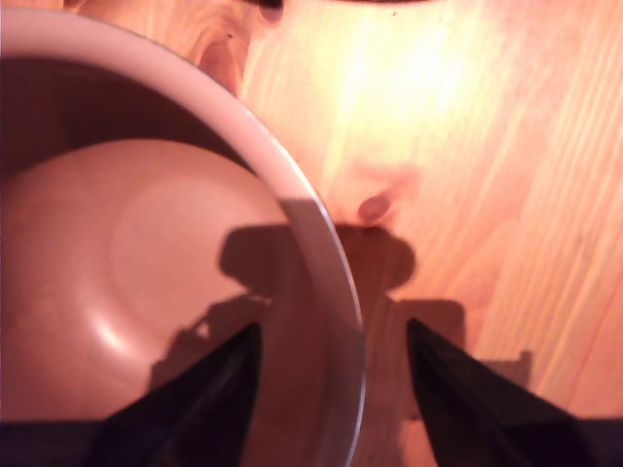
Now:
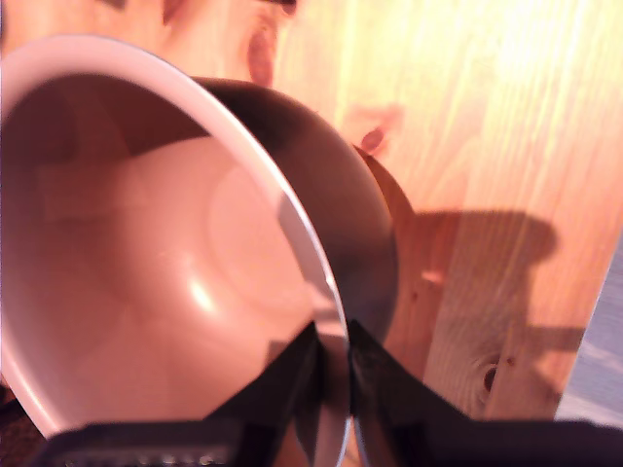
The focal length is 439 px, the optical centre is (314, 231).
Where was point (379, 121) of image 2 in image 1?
[386, 184]
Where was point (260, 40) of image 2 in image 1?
[221, 50]
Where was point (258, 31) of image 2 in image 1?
[220, 38]
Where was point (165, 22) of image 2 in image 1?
[68, 6]
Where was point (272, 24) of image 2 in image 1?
[242, 32]
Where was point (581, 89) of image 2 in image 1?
out of view
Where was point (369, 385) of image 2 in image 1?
on the gripper
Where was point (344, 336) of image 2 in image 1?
moved
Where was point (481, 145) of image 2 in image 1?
[520, 230]
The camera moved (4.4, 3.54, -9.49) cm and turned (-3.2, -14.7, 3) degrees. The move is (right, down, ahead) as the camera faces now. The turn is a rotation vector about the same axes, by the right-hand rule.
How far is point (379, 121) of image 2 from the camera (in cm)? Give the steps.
Same point in image 1: (386, 184)
Lens distortion: small
Without the rotation = (386, 184) rotated by (3.2, 14.7, -3) degrees = (507, 147)
Parallax in x = 507 - 379 = 128 px
Pixels from centre = 507 - 314 = 193 px
Depth = (focal length · move right - pixels from centre · move ahead) / parallax = (439 · 4.4 - 193 · (-9.49)) / 128 = (1931.6 - (-1831.57)) / 128 = 3763.17 / 128 = 29.4 cm
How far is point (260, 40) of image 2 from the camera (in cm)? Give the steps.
Same point in image 1: (221, 50)
Lens distortion: small
Without the rotation = (221, 50) rotated by (3.2, 14.7, -3) degrees = (324, 27)
Parallax in x = 324 - 260 = 64 px
Pixels from centre = 324 - 314 = 10 px
Depth = (focal length · move right - pixels from centre · move ahead) / parallax = (439 · 4.4 - 10 · (-9.49)) / 64 = (1931.6 - (-94.9)) / 64 = 2026.5 / 64 = 31.7 cm
